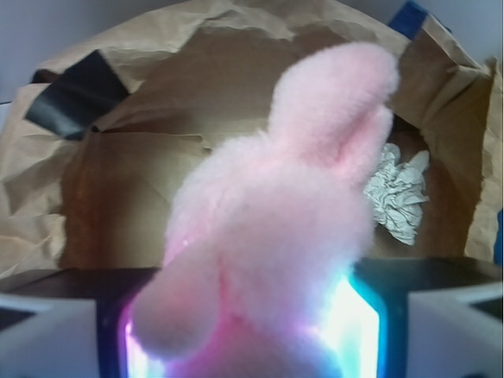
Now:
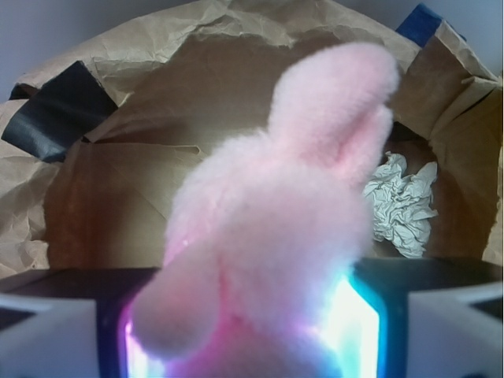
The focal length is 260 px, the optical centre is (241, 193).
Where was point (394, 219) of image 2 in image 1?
[387, 204]
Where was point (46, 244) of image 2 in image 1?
[63, 217]
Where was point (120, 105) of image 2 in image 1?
[132, 92]
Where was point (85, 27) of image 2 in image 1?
[93, 22]
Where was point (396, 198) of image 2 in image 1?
[389, 184]
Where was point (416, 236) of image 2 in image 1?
[408, 220]
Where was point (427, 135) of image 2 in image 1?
[418, 124]
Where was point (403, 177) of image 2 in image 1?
[396, 165]
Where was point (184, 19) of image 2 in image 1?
[193, 13]
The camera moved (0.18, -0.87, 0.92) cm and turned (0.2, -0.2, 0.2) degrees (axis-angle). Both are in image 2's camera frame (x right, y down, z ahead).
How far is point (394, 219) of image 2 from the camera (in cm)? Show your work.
Same point in image 1: (387, 204)
Lens distortion: small
With the camera's turn undone = (387, 204) rotated by (-0.2, 0.2, -0.2) degrees = (388, 204)
Shift in y = 204 - 219 = -15 px
Pixels from centre = 204 - 193 = 11 px
Depth = (focal length × move down - pixels from centre × move ahead) / shift = (260 × (-0.87) - 11 × 0.92) / (-15) = (-226.2 - 10.12) / (-15) = -236.32 / (-15) = 15.8 cm
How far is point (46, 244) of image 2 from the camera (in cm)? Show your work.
Same point in image 1: (63, 217)
Lens distortion: too large to triangulate
Depth by eye ≈ 9.4 cm
